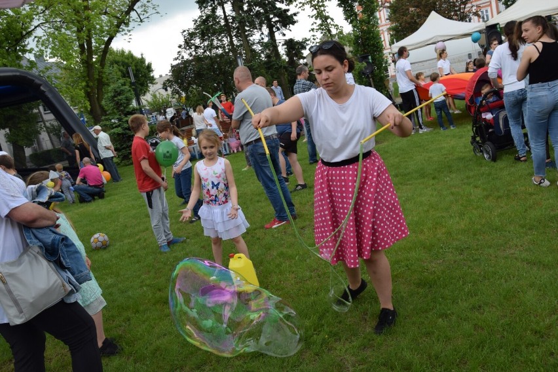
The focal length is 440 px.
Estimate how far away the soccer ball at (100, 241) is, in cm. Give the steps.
Edge pixels: (90, 241), (109, 241)
Actual size ≈ 32.5 cm
Size in the image = 109 - 90 = 19 px
Depth = focal length · actual size / size in the image = 440 · 32.5 / 19 = 752.6 cm
